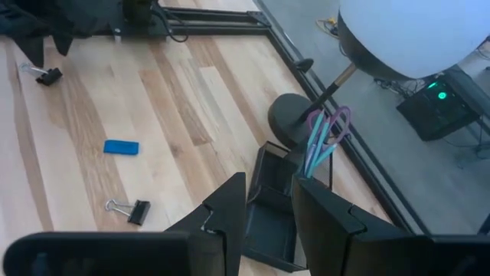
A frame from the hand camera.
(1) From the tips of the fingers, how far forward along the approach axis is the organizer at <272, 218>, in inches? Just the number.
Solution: 10.4
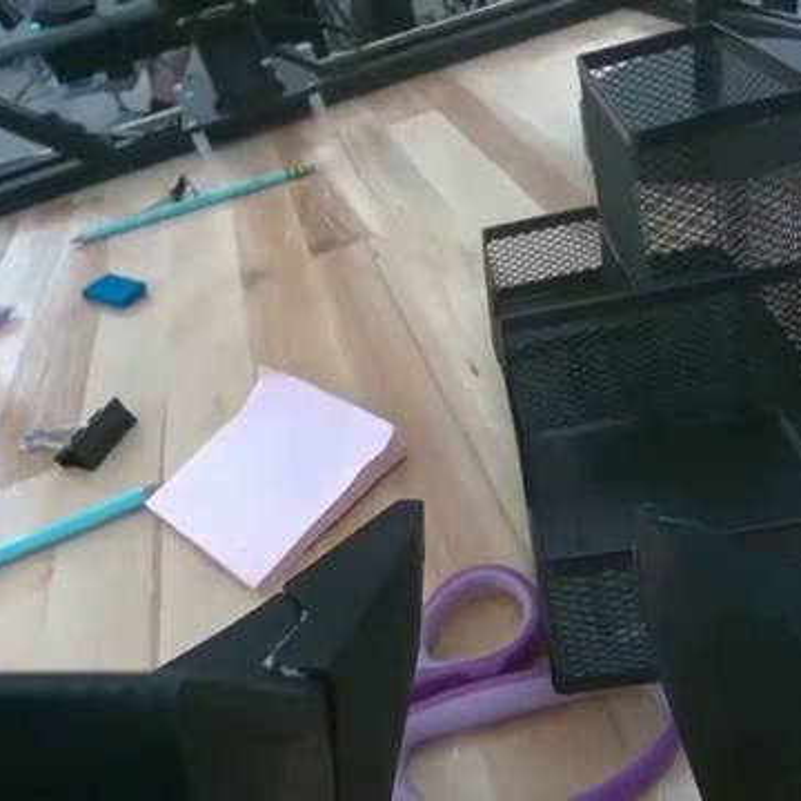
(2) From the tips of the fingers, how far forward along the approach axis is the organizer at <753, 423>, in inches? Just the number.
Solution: 5.2
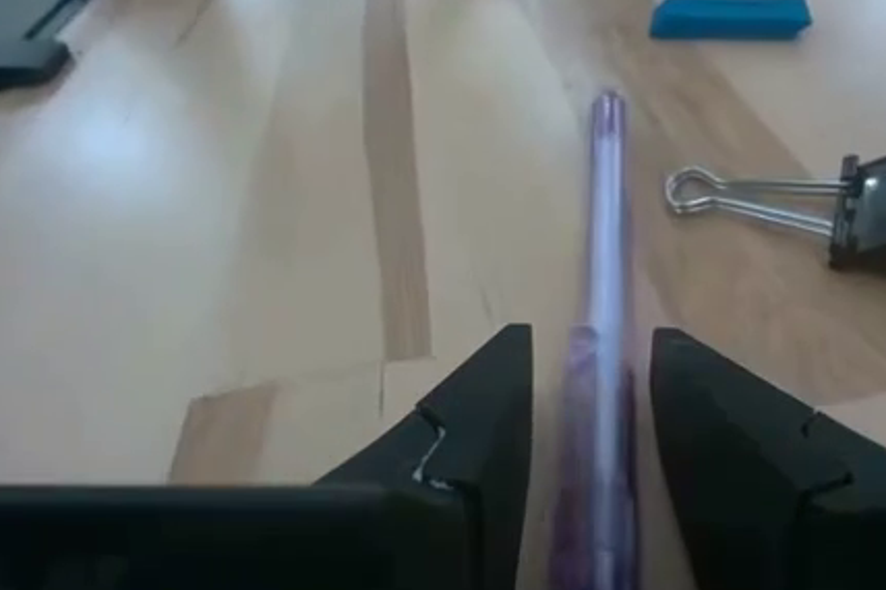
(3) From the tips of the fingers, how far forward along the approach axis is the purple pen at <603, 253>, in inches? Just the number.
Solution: 1.5
